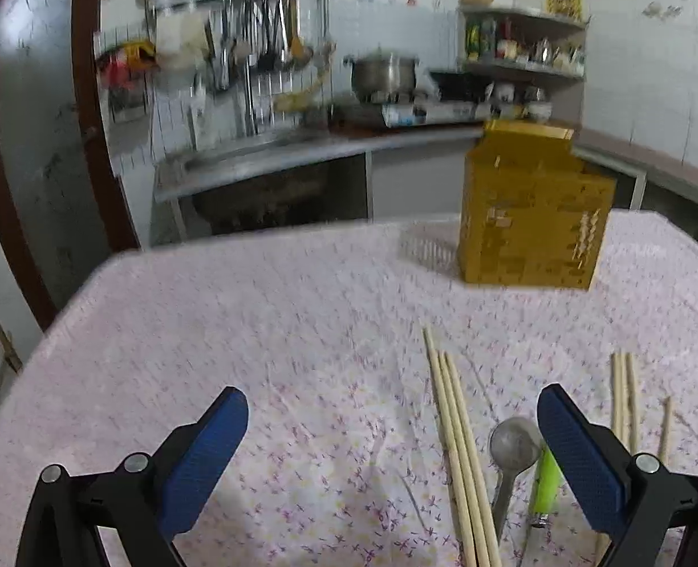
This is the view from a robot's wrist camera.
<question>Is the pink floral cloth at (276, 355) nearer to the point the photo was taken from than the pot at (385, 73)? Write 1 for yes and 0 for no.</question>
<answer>1</answer>
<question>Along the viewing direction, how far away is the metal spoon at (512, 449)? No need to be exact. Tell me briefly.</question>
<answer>20 centimetres, roughly.</answer>
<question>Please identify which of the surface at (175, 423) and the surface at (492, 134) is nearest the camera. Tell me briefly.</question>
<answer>The surface at (175, 423) is nearer the lens.</answer>
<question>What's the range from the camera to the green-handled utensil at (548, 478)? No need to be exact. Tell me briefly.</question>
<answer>Roughly 17 centimetres from the viewpoint.</answer>
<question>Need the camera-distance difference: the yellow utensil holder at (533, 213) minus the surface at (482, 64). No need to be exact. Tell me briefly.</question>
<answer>About -129 centimetres.</answer>
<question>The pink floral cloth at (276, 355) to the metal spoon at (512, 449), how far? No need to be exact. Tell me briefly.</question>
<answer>About 20 centimetres.</answer>
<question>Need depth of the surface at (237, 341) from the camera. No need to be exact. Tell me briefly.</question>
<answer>Somewhere near 32 centimetres.</answer>
